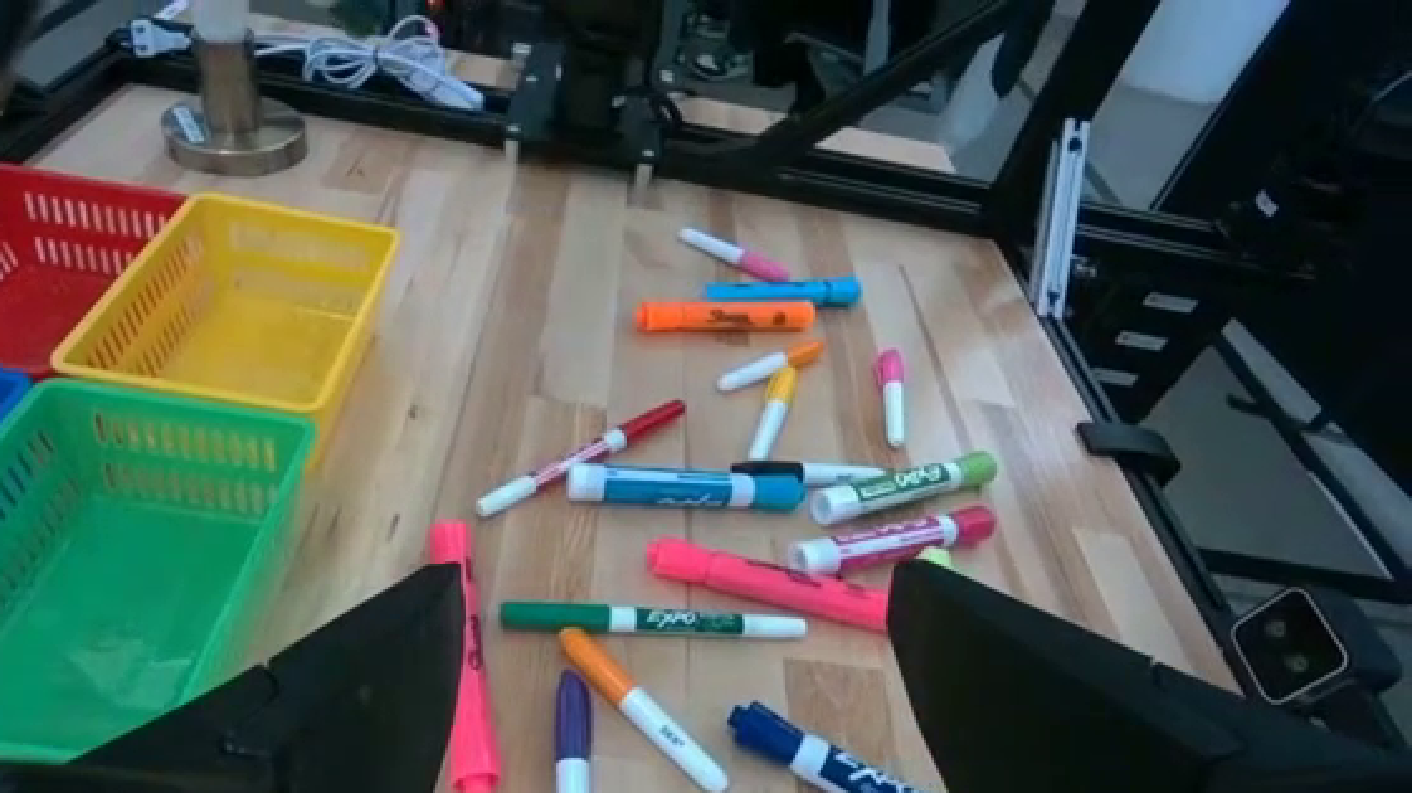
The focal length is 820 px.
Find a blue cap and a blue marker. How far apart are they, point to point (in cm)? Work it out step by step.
Blue cap: pixel (766, 733), depth ≈ 31.9 cm
Blue marker: pixel (597, 482), depth ≈ 39.8 cm
Offset in the image plane ≈ 11.8 cm
Depth offset = 39.8 - 31.9 = 7.9 cm
Straight-line distance = sqrt(offset in the image plane^2 + depth offset^2) = sqrt(11.8^2 + 7.9^2) = 14.2 cm
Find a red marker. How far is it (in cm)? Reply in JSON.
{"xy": [514, 492], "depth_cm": 39.3}
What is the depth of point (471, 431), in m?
0.428
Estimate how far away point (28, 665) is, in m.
0.300
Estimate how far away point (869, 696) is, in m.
0.355
